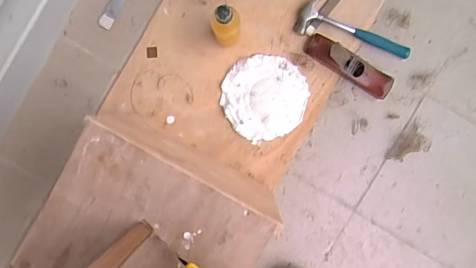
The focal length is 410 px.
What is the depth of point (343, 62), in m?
0.82
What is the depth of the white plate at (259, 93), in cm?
88.8
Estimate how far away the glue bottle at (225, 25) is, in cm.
79.4
